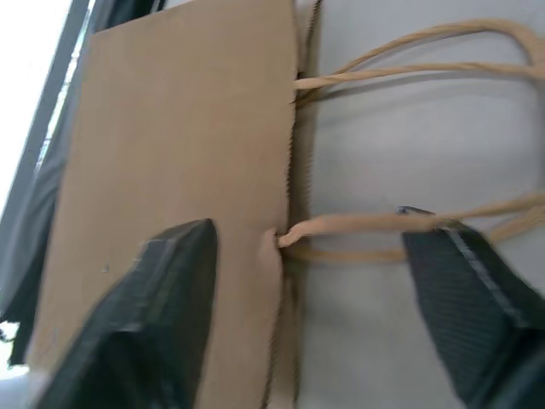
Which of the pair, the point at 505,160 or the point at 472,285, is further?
the point at 505,160

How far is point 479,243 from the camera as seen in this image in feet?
0.23

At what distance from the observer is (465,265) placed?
6.7 cm

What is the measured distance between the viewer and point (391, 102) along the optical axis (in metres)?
0.12

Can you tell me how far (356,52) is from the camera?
0.459 ft

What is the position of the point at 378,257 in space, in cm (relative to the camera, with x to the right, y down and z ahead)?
(3.5, 1.7, 11.1)

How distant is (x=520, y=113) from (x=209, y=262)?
98 mm

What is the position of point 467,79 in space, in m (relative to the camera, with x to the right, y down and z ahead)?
(0.063, -0.041, 0.108)

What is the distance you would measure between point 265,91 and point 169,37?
7.9cm

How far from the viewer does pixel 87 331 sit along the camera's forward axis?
0.06 metres

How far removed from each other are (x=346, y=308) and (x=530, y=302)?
0.199 feet

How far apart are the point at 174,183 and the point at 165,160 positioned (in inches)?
0.61

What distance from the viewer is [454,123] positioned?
10.8 centimetres

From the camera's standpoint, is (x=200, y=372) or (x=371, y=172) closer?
(x=200, y=372)

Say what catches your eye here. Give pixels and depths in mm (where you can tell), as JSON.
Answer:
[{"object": "handle", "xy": [366, 223]}, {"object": "bag", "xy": [188, 127], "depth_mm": 159}]

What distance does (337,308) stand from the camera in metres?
0.11

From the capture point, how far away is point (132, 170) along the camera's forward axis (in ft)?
0.60

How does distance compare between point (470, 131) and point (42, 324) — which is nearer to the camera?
point (470, 131)
